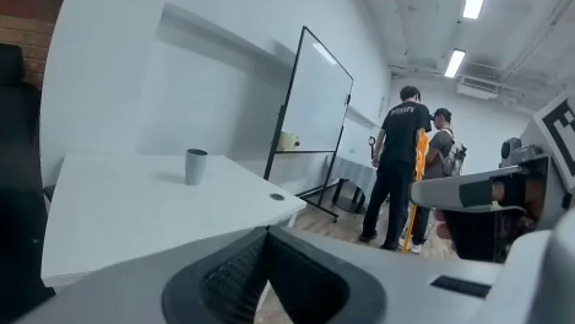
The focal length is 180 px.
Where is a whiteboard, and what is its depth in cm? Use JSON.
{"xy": [321, 85], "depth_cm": 145.4}
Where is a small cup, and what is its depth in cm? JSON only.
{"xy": [195, 157], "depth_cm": 61.3}
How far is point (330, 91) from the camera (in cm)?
159.8
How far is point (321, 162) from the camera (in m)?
2.578
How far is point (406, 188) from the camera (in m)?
1.349
